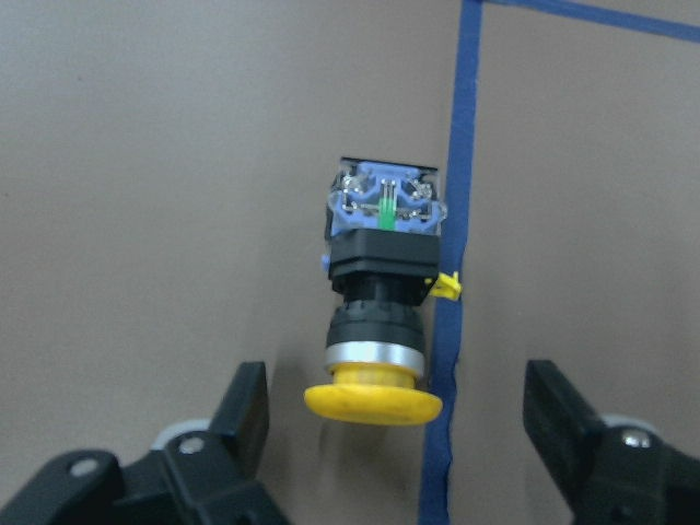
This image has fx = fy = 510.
### Say how far the tool tip is from the button at <383, 296>. [cm] Return JSON.
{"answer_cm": 3.0}

